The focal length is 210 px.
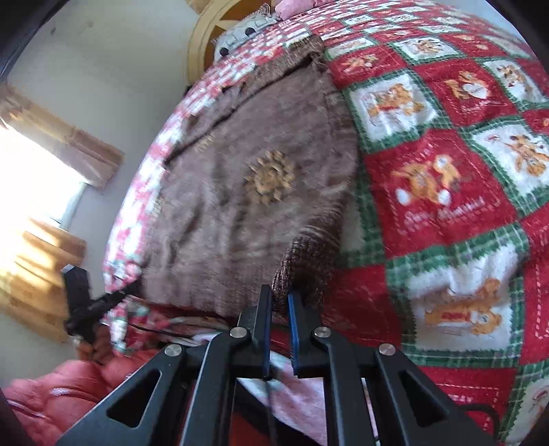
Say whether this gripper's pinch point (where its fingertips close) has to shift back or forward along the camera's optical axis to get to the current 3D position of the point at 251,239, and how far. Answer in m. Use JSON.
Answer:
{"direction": "forward", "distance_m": 0.052}

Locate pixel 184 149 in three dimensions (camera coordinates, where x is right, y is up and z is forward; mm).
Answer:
(-206, 195, 416)

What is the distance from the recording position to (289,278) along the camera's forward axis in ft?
0.389

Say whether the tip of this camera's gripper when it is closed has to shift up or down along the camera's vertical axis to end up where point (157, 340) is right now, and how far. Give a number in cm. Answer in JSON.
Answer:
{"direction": "down", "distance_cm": 13.9}

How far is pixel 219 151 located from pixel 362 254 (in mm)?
252

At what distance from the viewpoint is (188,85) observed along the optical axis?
64.27 inches

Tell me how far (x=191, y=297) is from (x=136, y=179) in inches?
33.16

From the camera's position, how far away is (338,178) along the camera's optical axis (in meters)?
0.151

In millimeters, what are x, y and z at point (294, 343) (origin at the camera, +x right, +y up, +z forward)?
(7, -41, 74)

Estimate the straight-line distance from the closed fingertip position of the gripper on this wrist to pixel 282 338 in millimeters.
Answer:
69

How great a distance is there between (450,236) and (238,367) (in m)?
0.119

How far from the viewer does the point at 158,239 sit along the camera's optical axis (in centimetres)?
31.7

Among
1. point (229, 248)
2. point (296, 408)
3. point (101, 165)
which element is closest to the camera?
point (296, 408)

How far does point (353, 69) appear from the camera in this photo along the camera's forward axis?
0.179 meters

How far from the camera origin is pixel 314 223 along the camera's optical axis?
0.131 m

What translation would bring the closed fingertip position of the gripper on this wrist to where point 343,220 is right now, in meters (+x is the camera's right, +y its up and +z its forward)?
(0.044, 0.047, 0.008)

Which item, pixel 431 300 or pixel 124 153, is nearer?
pixel 431 300

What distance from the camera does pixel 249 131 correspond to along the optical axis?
252 mm

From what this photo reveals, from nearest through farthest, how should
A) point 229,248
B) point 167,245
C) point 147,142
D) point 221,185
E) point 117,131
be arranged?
point 229,248 < point 221,185 < point 167,245 < point 117,131 < point 147,142

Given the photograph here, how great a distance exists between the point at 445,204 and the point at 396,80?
0.488 feet

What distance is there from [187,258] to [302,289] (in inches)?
6.68

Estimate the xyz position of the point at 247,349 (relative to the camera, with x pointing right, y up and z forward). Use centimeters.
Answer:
(-1.1, -4.3, 7.1)

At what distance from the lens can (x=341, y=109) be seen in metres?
0.169

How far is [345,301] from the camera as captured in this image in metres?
0.121

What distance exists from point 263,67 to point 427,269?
1.592ft

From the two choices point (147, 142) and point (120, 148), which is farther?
point (147, 142)
